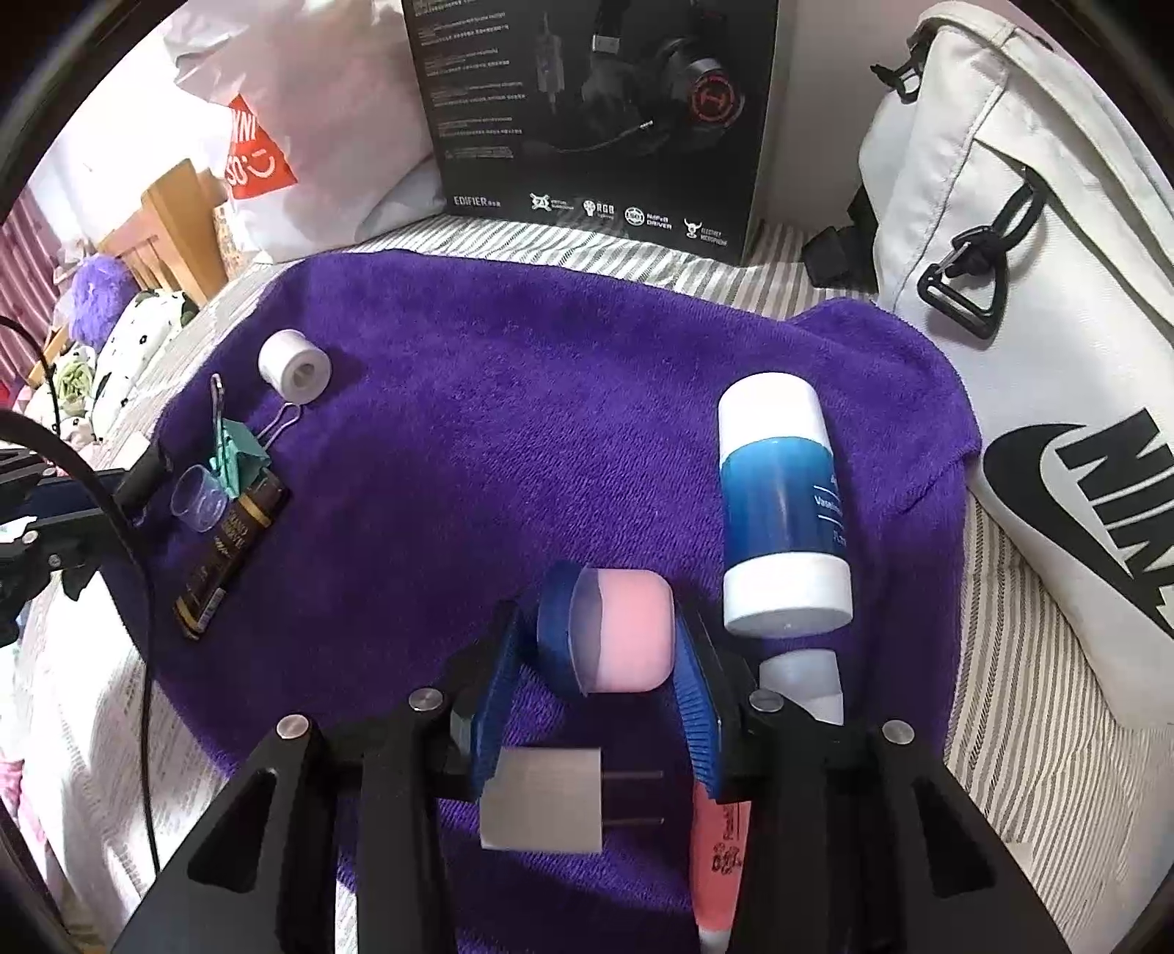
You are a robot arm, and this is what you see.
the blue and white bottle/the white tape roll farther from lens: The white tape roll
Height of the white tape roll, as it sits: 2.7 centimeters
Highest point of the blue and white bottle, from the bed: 3.3 centimeters
